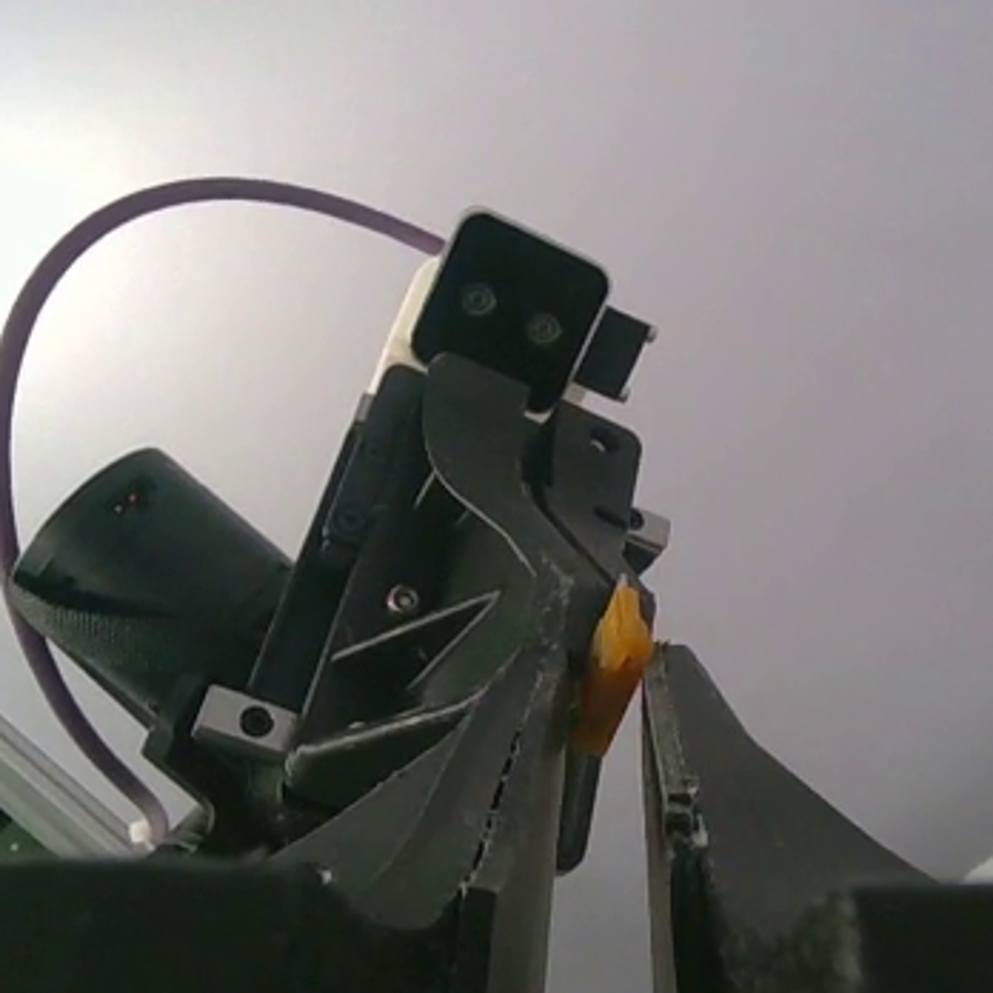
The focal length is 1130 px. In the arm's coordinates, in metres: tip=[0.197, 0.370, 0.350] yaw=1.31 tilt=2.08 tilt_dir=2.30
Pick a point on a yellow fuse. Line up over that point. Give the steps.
Yellow fuse: at (620, 643)
Spot straight below the gripper: (599, 699)
Gap right in the image ≈ 0.009 m
Gap up in the image ≈ -0.010 m, after correcting for the viewing angle (in raw pixels, the point is above the landing spot)
Image right, in the arm's axes = (cos(yaw), sin(yaw)) = (cos(1.31), sin(1.31)) = (0.258, 0.966)
Image up, in the arm's axes = (-sin(yaw), cos(yaw)) = (-0.966, 0.258)
Move = gap right * image right + gap up * image up = 0.009 * (0.258, 0.966) + (-0.010) * (-0.966, 0.258) = (0.012, 0.006) m
Goal = tip + move = (0.197, 0.370) + (0.012, 0.006) = (0.209, 0.376) m
Length of the move = sqrt(0.012^2 + 0.006^2) = 0.013 m
Lined up to begin with (within 0.02 m)? 0.013 < 0.02, so yes
